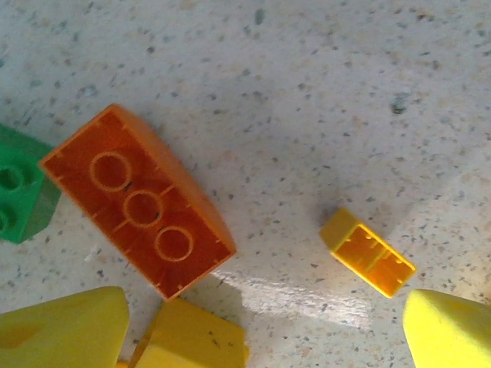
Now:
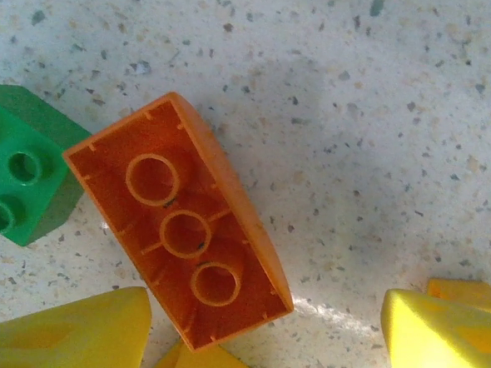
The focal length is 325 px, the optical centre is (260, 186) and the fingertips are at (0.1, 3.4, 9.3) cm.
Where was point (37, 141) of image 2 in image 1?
[16, 157]
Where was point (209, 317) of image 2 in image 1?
[175, 272]
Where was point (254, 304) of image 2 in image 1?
[206, 254]
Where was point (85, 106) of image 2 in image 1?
[49, 128]
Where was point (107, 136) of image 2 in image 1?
[70, 144]
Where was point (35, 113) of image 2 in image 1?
[9, 137]
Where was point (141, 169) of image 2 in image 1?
[100, 165]
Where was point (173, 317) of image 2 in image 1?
[147, 275]
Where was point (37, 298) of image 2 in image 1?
[35, 295]
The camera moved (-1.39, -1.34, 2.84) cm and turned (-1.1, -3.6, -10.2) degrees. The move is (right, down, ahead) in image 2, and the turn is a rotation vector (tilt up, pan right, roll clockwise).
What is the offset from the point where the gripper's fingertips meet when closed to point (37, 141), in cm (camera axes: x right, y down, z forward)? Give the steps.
Same point in image 1: (16, 157)
Lens distortion: small
Without the rotation = (16, 157) rotated by (1.1, 3.6, 10.2) degrees = (55, 113)
Parallax in y = 113 - 141 = -28 px
Pixels from centre = 113 - 186 = -73 px
Depth = (focal length * move down - pixels from centre * move ahead) / parallax = (325 * (-1.34) - (-73) * 2.84) / (-28) = (-435.5 - (-207.32)) / (-28) = -228.18 / (-28) = 8.1 cm
Right of the camera = (x - centre x) * depth / focal length = (37 - 260) * 8.1 / 325 = -5.6 cm
Down from the camera = (y - centre y) * depth / focal length = (141 - 186) * 8.1 / 325 = -1.1 cm
Offset = (right, down, depth) - fingertips = (-5.6, -1.1, 8.1) - (0.1, 3.4, 9.3) = (-5.7, -4.5, -1.2) cm
If I closed now, would that point be between the fingertips? no
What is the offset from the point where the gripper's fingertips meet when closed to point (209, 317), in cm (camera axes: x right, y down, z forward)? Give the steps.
Same point in image 1: (175, 272)
Lens distortion: small
Without the rotation = (175, 272) rotated by (1.1, 3.6, 10.2) degrees = (184, 250)
Parallax in y = 250 - 317 = -67 px
Pixels from centre = 250 - 186 = 64 px
Depth = (focal length * move down - pixels from centre * move ahead) / parallax = (325 * (-1.34) - 64 * 2.84) / (-67) = (-435.5 - 181.76) / (-67) = -617.26 / (-67) = 9.2 cm
Right of the camera = (x - centre x) * depth / focal length = (209 - 260) * 9.2 / 325 = -1.4 cm
Down from the camera = (y - centre y) * depth / focal length = (317 - 186) * 9.2 / 325 = 3.7 cm
Offset = (right, down, depth) - fingertips = (-1.4, 3.7, 9.2) - (0.1, 3.4, 9.3) = (-1.5, 0.3, -0.1) cm
If I closed now, would that point be between the fingertips? yes
